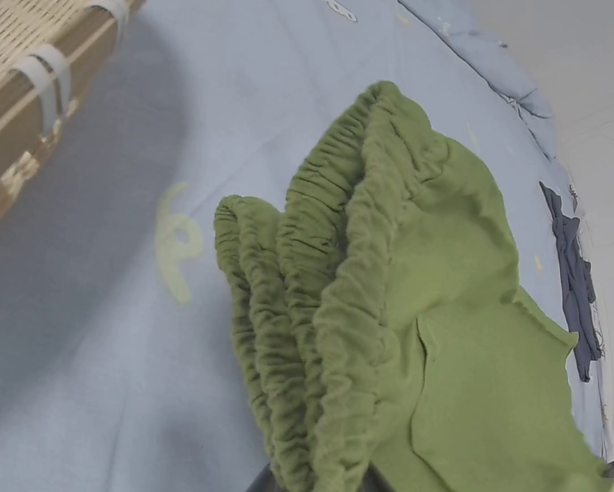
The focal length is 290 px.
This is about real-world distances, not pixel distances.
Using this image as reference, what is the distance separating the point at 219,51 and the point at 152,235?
13.6cm

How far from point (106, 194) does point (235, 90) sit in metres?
0.10

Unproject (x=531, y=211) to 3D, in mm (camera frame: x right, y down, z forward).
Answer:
(409, -82, 463)

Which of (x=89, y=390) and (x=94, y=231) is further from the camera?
(x=94, y=231)

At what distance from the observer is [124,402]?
87 millimetres

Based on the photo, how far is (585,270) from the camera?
0.58 metres

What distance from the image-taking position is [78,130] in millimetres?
114

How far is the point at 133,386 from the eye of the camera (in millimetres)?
91

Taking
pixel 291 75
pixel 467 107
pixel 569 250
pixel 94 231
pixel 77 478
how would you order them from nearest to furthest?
pixel 77 478 → pixel 94 231 → pixel 291 75 → pixel 467 107 → pixel 569 250

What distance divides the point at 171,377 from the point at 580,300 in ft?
2.48

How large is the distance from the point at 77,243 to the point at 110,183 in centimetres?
3.0

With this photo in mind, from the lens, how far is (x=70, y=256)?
9.6cm

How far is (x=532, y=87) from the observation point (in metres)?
0.69

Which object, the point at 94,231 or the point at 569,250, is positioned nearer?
the point at 94,231

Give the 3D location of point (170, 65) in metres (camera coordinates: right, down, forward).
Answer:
(-0.077, -0.107, 0.153)

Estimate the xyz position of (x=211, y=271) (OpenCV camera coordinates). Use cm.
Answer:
(-4.2, 1.0, 12.5)

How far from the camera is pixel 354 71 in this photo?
0.839 ft

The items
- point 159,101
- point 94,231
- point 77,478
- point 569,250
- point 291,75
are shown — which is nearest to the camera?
point 77,478

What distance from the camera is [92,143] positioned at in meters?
0.12

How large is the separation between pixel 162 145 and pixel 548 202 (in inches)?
31.59

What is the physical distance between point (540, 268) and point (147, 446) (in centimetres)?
54.9

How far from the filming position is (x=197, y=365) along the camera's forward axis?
107 mm

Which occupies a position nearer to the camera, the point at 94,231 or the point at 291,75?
the point at 94,231
